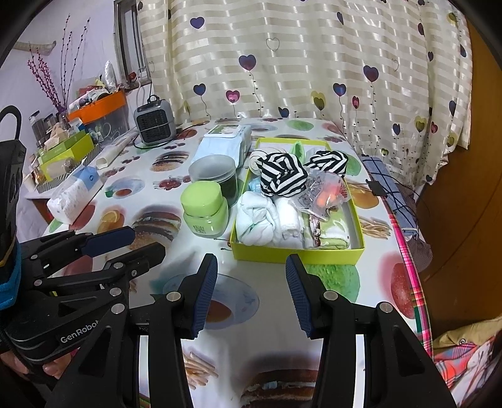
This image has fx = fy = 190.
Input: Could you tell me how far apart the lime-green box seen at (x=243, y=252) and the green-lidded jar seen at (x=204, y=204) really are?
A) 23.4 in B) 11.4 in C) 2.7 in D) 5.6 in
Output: C
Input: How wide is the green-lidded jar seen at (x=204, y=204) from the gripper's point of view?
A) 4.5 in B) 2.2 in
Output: B
